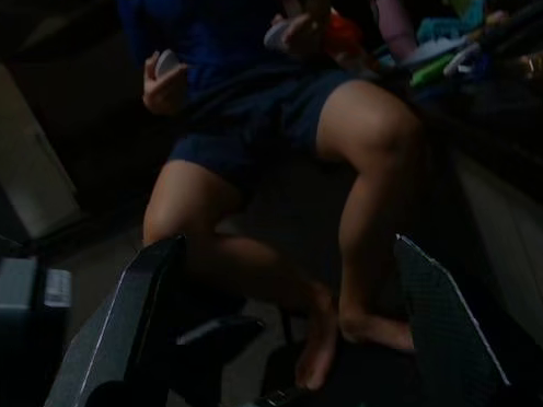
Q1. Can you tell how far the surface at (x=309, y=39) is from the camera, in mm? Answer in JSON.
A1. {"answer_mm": 858}

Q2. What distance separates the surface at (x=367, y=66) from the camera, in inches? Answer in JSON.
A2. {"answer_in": 46.1}

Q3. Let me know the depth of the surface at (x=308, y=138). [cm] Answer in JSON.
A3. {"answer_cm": 86.3}

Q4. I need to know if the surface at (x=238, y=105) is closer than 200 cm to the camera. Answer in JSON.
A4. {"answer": true}

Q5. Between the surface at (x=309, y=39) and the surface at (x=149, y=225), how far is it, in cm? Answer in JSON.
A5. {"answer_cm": 47.3}

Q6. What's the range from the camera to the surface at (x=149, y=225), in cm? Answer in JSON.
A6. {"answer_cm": 79.2}

